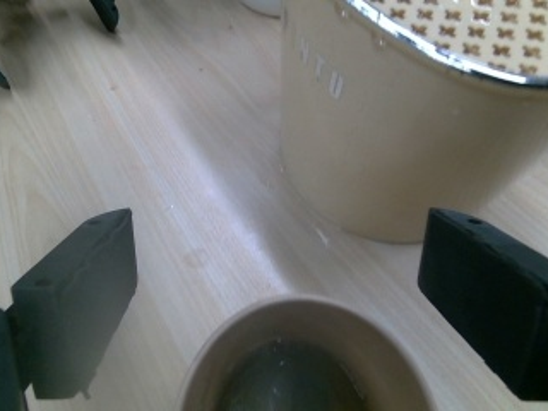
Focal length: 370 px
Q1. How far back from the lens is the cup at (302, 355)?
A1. 6.1 inches

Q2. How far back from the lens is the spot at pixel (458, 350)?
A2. 7.6 inches

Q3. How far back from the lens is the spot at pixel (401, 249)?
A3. 8.6 inches

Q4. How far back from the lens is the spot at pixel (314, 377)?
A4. 6.0 inches

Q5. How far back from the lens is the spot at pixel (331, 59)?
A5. 5.6 inches

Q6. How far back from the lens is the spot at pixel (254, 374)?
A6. 6.0 inches

